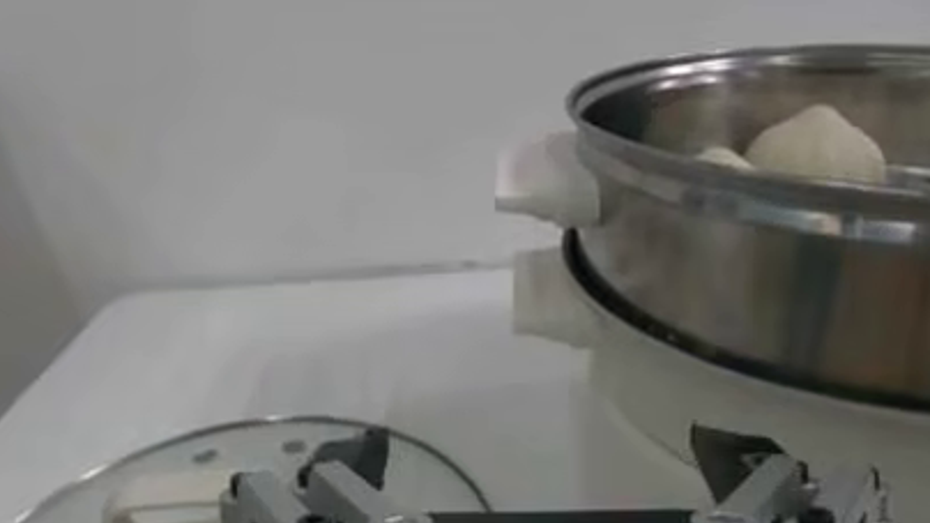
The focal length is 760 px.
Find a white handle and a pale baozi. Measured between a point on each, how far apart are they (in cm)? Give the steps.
White handle: at (544, 180), depth ≈ 32.9 cm
Pale baozi: at (813, 146), depth ≈ 40.2 cm
Gap in the image plane ≈ 15.1 cm
Depth gap = 40.2 - 32.9 = 7.3 cm
Total distance = √(gap in the image plane² + depth gap²) = √(15.1² + 7.3²) = 16.8 cm
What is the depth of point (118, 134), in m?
0.670
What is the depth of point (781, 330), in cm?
25.5
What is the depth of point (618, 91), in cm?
40.9
